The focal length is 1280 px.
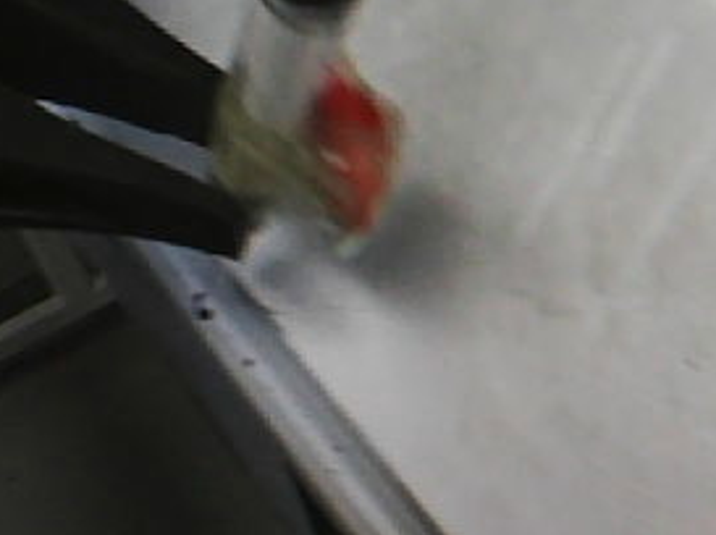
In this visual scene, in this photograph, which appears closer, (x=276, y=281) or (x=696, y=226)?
(x=696, y=226)

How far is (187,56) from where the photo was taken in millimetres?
245

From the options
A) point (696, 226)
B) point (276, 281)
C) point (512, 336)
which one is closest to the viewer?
point (696, 226)

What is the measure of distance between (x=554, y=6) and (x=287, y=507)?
137 mm

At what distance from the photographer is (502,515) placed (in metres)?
0.262

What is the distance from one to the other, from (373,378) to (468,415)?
0.029 metres

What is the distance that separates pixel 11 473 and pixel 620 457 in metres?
1.224

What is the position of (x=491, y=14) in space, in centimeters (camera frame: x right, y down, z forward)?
(2.8, -5.3, 26.7)

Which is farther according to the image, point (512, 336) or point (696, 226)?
point (512, 336)

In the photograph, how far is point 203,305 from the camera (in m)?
0.329

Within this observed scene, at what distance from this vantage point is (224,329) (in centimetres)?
32.2

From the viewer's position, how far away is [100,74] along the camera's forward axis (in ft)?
0.807

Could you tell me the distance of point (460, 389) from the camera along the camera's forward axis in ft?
0.889

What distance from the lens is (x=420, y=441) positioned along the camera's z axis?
27.9 cm

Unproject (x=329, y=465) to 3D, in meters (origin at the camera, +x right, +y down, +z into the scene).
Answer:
(-0.006, 0.045, 0.293)

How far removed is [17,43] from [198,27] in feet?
0.307

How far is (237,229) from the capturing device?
0.237 metres

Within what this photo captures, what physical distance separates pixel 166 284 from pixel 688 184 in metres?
0.153

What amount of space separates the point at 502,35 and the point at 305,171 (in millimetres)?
67

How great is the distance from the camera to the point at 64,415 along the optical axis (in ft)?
4.577

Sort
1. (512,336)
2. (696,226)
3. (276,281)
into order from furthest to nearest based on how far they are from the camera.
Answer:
1. (276,281)
2. (512,336)
3. (696,226)

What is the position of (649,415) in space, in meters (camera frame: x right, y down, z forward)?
(0.055, 0.028, 0.237)
